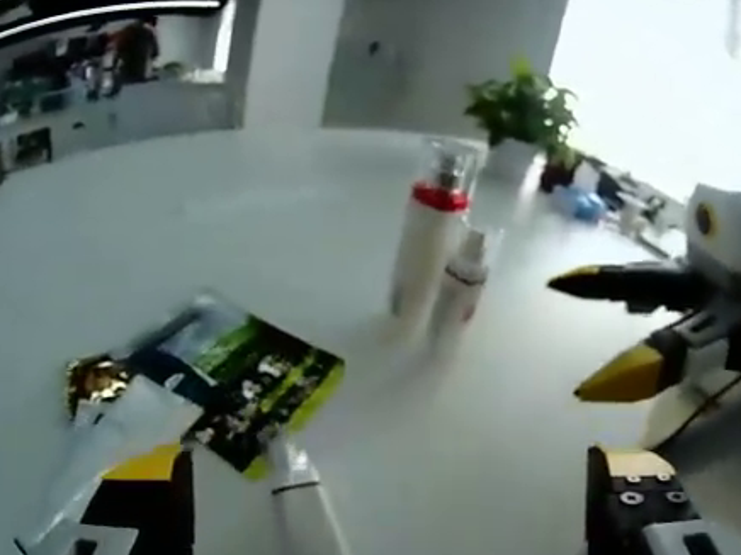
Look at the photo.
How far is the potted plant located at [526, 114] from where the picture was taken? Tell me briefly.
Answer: Roughly 83.3 centimeters from the viewpoint.
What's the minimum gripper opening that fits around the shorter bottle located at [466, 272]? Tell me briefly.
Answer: Something like 3.0 centimeters.
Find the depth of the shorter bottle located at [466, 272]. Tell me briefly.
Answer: It's about 25.0 centimeters away.
